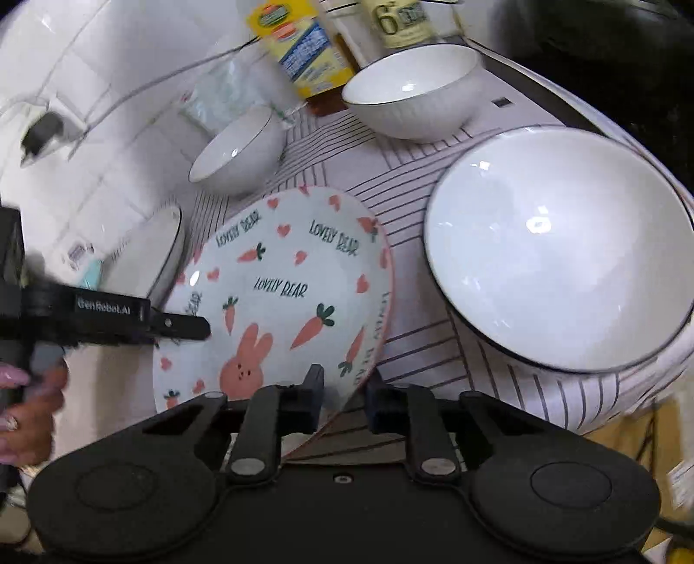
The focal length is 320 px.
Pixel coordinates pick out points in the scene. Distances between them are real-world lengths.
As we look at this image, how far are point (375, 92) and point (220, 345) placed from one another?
25.5cm

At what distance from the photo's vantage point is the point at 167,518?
1.49 inches

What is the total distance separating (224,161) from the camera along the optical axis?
349 millimetres

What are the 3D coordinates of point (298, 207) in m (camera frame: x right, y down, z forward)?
(-0.029, -0.062, 0.209)

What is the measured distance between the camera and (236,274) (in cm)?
23.1

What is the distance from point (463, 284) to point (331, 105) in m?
0.310

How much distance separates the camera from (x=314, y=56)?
276 millimetres

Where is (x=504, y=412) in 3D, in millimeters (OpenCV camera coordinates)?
(45, 31, 77)

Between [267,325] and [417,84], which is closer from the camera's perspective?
[267,325]

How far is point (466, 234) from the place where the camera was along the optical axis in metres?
0.144

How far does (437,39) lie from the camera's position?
0.892 feet

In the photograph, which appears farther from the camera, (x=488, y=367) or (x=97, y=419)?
(x=97, y=419)

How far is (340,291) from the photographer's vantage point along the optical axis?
0.185 m

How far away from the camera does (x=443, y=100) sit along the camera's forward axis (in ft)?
0.588

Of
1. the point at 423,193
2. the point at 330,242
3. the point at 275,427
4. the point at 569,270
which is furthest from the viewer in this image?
the point at 423,193

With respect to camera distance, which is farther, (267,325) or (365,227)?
(267,325)

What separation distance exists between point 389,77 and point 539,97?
0.491 feet

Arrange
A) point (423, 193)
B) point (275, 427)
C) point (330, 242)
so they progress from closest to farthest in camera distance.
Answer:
point (275, 427) → point (330, 242) → point (423, 193)

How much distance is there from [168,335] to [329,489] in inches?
7.47

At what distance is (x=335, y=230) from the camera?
193 mm

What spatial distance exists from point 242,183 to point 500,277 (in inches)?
10.01

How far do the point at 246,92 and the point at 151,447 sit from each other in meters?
0.409

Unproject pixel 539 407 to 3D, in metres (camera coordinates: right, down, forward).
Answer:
(0.099, 0.054, 0.133)
